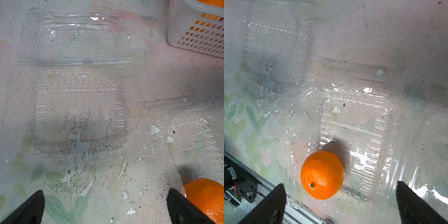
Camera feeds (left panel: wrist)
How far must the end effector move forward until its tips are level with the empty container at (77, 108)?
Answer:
16.7 centimetres
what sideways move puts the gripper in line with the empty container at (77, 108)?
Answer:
left 5.5 centimetres
